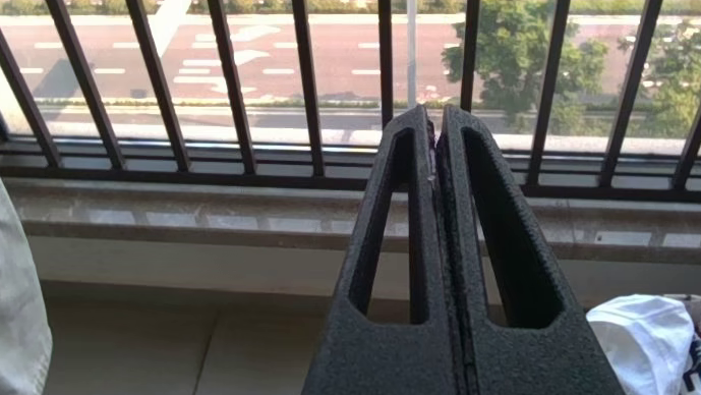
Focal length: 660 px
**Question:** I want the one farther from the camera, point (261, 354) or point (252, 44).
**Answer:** point (261, 354)

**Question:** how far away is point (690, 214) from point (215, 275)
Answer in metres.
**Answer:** 0.88

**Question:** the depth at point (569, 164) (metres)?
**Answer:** 1.14

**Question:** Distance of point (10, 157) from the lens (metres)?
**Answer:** 1.22

